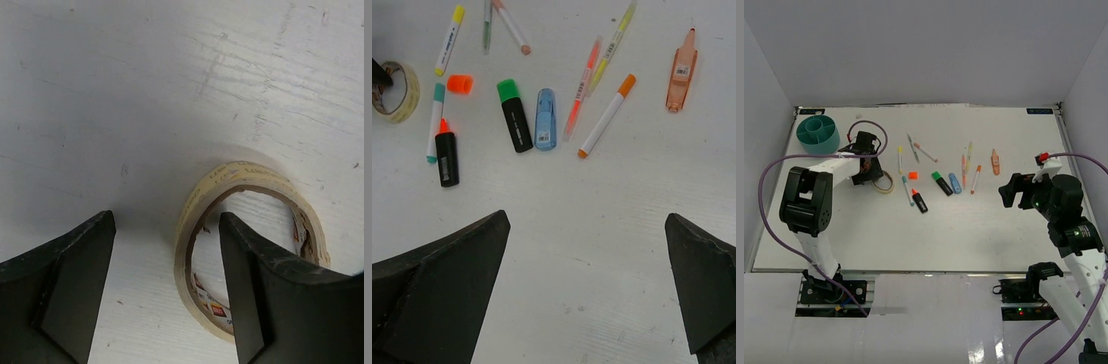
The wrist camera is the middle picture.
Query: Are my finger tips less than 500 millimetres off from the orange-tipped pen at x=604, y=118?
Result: Yes.
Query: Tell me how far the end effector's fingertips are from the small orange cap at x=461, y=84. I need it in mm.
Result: Around 373 millimetres.
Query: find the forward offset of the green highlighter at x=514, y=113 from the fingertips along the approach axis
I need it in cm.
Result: Around 24 centimetres.
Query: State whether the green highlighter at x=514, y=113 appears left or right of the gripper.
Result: Left.
